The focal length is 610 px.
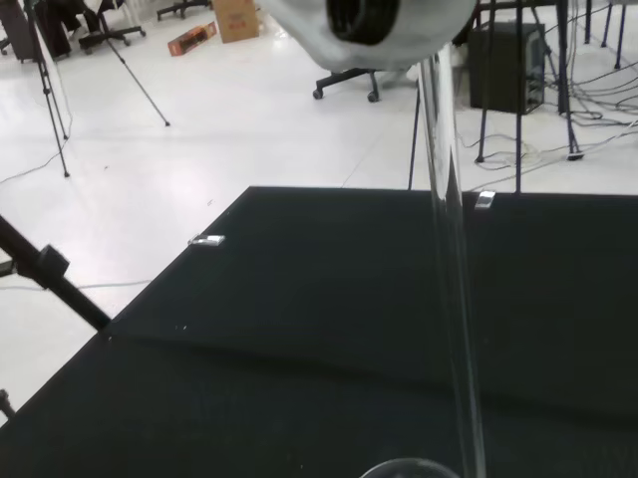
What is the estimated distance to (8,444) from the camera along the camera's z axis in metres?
0.528

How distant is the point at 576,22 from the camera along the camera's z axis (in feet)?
12.131

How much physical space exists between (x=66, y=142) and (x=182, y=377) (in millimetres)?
3298

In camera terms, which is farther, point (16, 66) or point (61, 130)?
point (16, 66)

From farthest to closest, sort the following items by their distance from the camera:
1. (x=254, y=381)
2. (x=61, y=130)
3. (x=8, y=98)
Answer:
(x=8, y=98)
(x=61, y=130)
(x=254, y=381)

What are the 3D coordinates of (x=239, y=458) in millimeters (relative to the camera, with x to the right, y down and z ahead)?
(-63, 169, 473)

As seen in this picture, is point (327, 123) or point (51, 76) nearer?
point (327, 123)

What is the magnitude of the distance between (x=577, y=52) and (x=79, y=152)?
2.779 m

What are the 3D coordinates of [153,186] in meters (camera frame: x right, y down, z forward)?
(-0.765, -0.242, 2.768)

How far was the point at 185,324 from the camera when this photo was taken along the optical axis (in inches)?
24.91

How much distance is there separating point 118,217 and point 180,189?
0.293 metres

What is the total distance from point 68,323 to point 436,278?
5.491ft

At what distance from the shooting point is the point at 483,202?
0.742m

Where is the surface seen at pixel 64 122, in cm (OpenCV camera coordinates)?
(-160.5, -73.2, 382.9)

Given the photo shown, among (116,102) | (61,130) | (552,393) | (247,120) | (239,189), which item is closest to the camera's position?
(552,393)

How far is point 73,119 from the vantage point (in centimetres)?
385.0

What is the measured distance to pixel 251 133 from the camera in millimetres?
3112

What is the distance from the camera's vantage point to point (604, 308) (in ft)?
1.799

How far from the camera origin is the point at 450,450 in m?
0.447

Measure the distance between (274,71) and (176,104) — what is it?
0.688 metres

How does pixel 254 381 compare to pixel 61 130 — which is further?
pixel 61 130

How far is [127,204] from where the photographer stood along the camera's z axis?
266.3 centimetres

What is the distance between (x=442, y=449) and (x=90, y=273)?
1.994 metres
